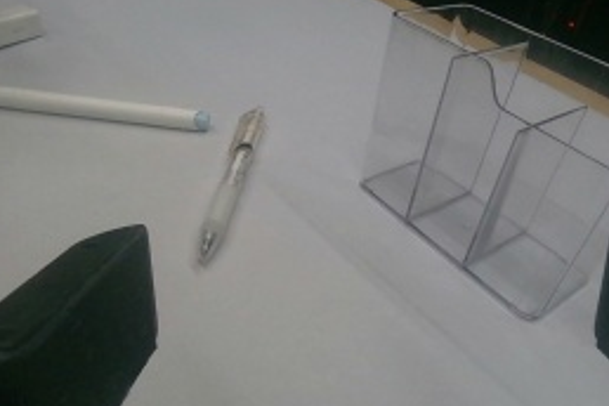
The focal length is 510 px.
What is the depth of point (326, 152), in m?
0.331
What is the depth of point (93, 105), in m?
0.316
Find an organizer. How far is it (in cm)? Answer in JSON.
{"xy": [525, 135], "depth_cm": 20.4}
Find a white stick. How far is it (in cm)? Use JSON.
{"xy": [5, 97], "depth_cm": 31.1}
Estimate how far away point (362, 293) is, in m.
0.239
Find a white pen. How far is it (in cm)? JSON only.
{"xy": [249, 131], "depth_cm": 32.4}
